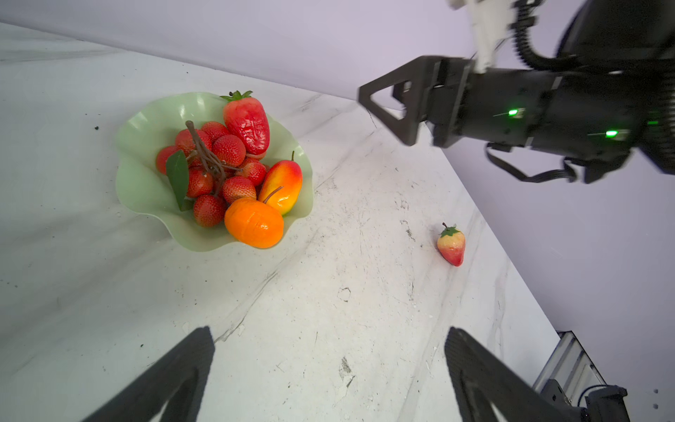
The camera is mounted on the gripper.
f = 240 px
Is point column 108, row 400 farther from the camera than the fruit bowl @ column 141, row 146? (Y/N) N
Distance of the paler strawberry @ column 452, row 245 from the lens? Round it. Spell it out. forty-nine centimetres
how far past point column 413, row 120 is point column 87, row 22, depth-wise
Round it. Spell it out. sixteen centimetres
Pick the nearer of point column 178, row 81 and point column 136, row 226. point column 136, row 226
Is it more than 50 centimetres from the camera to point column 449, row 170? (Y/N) Y
